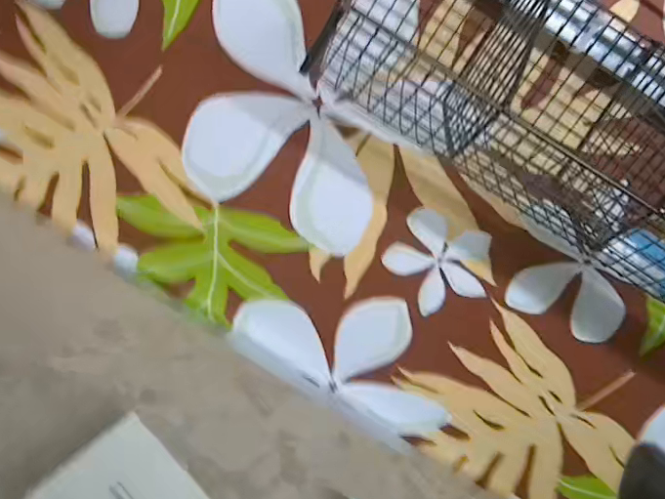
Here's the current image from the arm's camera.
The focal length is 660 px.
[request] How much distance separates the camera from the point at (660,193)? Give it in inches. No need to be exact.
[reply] 21
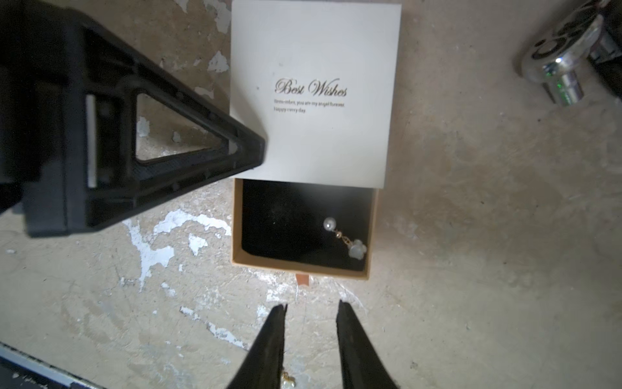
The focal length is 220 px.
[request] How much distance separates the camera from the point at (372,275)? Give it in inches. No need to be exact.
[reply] 7
